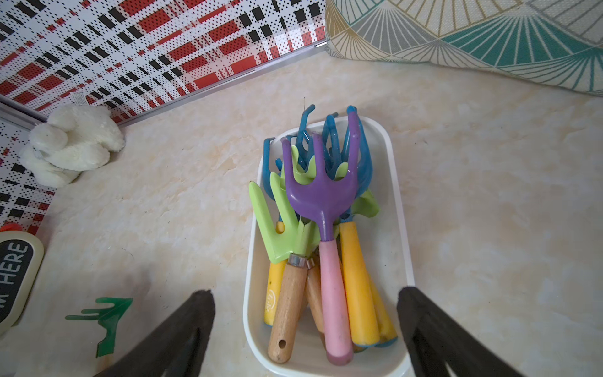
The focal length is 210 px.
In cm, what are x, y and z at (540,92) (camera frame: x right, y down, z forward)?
(28.8, -10.5, 25.4)

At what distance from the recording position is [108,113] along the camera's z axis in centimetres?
55.3

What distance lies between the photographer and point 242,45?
486mm

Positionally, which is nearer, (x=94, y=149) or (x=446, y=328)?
(x=446, y=328)

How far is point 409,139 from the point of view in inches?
11.42

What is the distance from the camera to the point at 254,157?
1.247 feet

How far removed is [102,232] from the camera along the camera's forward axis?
0.454 m

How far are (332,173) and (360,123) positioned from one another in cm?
6.5

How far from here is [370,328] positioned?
18.7cm

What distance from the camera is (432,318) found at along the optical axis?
0.242 ft

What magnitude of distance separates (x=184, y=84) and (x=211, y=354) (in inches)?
22.74

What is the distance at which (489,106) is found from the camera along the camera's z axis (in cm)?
27.0

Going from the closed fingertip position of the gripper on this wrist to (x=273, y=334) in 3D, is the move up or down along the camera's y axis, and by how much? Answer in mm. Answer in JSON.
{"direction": "down", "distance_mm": 79}

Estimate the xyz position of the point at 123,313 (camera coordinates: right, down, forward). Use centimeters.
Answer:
(-29.4, 19.6, 34.5)

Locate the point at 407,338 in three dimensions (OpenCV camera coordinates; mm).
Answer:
(44, 60, 89)

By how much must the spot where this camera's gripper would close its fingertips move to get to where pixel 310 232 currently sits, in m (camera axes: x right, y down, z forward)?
(0.007, -0.005, 0.124)

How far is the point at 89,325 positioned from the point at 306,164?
470 millimetres

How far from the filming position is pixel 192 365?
0.266 feet

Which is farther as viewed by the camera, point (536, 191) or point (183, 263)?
point (183, 263)

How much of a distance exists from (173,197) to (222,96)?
23.5cm

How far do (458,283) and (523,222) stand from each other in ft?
0.292

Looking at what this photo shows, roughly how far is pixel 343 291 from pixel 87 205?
0.648 metres

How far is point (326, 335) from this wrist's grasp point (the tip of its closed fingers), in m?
0.129

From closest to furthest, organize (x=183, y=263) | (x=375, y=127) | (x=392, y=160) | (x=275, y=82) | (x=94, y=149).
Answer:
(x=392, y=160)
(x=375, y=127)
(x=183, y=263)
(x=275, y=82)
(x=94, y=149)

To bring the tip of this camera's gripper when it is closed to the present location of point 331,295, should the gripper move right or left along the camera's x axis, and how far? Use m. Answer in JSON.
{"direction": "right", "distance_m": 0.026}

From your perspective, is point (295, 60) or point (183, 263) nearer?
point (183, 263)

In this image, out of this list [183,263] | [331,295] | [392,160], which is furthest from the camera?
[183,263]
